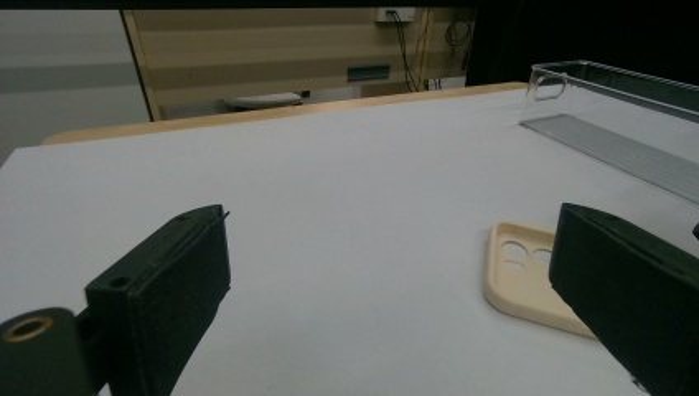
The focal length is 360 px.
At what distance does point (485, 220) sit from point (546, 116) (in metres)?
0.24

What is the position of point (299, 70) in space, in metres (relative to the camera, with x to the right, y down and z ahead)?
(-0.206, -0.527, 1.480)

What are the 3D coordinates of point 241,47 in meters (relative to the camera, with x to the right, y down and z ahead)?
(-0.407, -0.568, 1.345)

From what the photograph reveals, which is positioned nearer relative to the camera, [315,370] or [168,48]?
[315,370]

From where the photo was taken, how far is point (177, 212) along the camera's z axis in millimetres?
275

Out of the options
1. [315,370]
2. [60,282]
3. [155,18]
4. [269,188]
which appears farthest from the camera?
[155,18]

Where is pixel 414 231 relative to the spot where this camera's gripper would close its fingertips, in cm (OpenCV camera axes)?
(3.8, 1.9, 15.2)

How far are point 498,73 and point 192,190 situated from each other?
146.9 cm

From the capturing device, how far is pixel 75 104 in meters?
1.20

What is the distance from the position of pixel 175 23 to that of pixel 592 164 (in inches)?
52.37

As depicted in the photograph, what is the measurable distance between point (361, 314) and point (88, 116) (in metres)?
1.43

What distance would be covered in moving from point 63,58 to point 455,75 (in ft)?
5.20

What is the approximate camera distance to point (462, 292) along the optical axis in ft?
0.70

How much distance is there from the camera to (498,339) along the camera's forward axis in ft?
0.62

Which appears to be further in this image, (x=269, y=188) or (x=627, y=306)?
(x=269, y=188)

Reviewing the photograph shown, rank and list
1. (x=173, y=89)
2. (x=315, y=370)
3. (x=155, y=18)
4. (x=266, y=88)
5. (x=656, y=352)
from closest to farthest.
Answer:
1. (x=656, y=352)
2. (x=315, y=370)
3. (x=155, y=18)
4. (x=173, y=89)
5. (x=266, y=88)

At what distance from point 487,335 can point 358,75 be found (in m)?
1.53

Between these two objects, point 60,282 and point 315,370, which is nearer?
point 315,370

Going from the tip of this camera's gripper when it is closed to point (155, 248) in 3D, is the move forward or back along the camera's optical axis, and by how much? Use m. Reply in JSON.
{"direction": "back", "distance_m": 0.043}

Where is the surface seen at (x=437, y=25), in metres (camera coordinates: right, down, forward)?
(0.397, -0.766, 1.588)

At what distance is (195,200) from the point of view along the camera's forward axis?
289mm

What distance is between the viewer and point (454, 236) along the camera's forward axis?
0.855 ft

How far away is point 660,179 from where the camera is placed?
34.5 centimetres

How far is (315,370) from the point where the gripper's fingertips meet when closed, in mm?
99

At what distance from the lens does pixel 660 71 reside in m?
1.08

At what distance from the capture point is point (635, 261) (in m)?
0.07

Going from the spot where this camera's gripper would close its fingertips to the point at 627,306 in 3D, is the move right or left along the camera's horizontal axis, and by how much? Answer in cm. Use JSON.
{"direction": "right", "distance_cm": 4.6}
